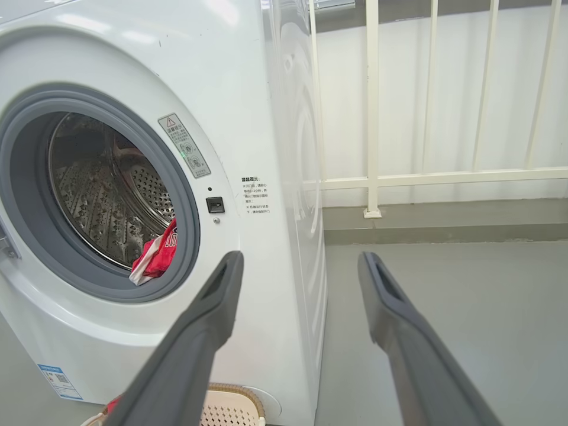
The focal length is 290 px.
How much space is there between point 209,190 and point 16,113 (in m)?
0.289

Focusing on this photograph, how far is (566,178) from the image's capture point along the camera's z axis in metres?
1.186

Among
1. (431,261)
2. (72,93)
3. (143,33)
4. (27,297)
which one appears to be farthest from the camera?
(431,261)

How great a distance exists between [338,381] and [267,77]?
0.630 metres

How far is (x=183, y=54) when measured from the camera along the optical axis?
0.317 metres

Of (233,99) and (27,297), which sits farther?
(27,297)

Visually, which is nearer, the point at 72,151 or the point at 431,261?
the point at 72,151

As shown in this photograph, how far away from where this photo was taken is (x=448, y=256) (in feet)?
3.442

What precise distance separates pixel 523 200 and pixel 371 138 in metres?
0.755

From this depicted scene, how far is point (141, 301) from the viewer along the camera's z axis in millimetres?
488

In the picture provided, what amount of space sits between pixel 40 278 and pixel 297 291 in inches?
18.62

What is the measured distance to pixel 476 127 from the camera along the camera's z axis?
1163mm

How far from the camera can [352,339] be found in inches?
29.14

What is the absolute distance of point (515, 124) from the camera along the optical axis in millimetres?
1122

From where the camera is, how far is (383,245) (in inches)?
46.89

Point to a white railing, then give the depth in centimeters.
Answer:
(445, 174), 121.3 centimeters

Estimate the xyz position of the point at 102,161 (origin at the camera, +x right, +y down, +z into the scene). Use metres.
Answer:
(-0.482, -0.135, 0.788)

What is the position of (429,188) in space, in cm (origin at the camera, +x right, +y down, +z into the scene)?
(67.5, -11.4, 133.7)
